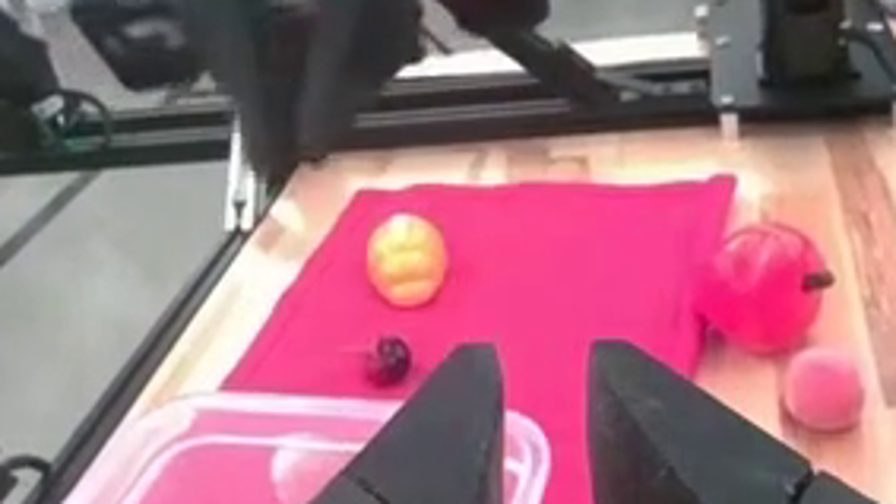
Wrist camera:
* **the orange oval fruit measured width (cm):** 4.3
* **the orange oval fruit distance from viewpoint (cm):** 56.0
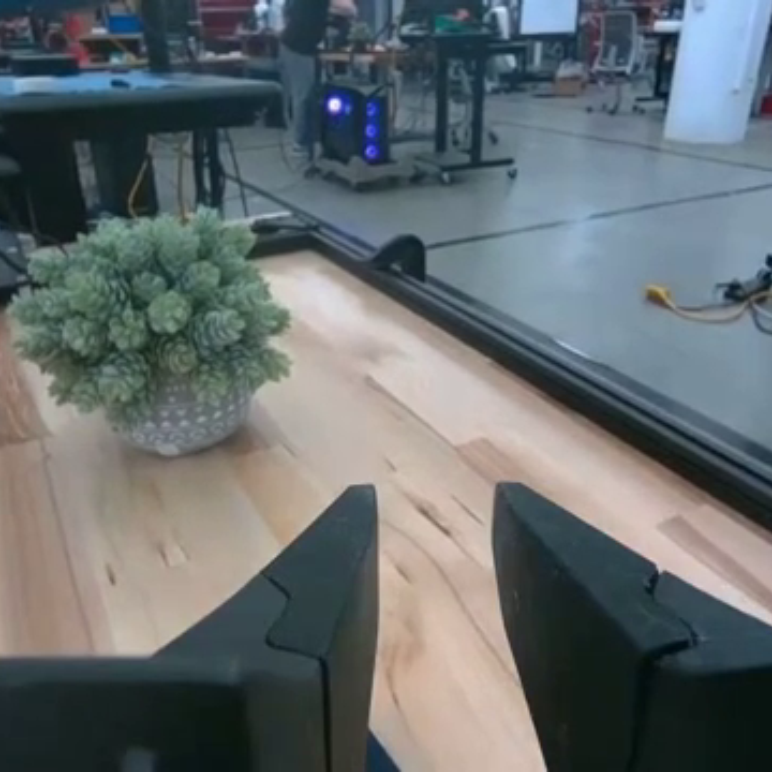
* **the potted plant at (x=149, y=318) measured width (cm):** 13.1
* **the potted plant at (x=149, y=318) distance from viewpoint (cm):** 35.3
